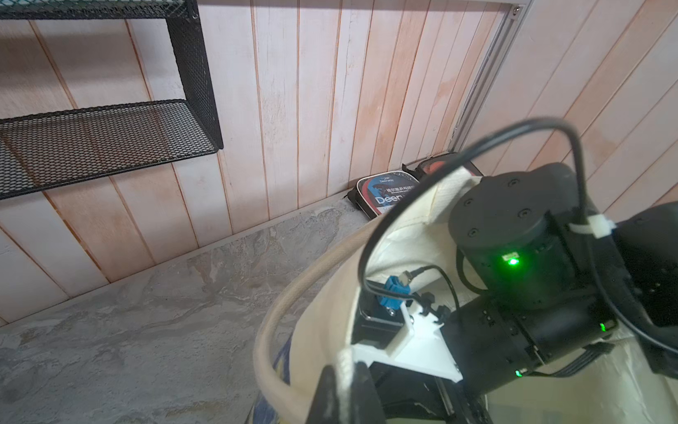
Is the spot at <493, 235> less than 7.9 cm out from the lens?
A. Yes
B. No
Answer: B
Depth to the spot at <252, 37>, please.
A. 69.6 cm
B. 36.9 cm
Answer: B
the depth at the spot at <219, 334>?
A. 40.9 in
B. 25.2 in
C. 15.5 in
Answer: C
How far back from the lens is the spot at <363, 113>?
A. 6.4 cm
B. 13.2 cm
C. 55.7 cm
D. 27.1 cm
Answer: C
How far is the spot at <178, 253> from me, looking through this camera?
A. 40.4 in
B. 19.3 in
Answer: B
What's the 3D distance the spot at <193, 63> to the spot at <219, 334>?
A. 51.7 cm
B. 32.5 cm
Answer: B
